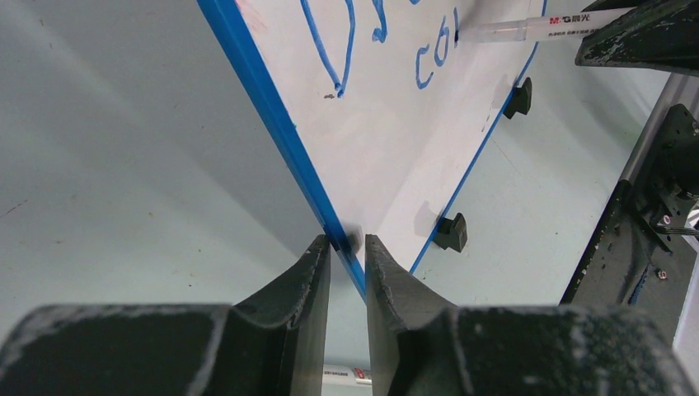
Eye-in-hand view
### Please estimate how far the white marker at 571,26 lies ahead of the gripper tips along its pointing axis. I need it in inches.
2.9 inches.

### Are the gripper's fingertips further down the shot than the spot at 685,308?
No.

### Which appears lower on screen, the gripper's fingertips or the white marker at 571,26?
The gripper's fingertips.

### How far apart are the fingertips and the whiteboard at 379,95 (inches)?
2.4 inches.

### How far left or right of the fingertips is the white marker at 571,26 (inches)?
Right by 3.8 inches.

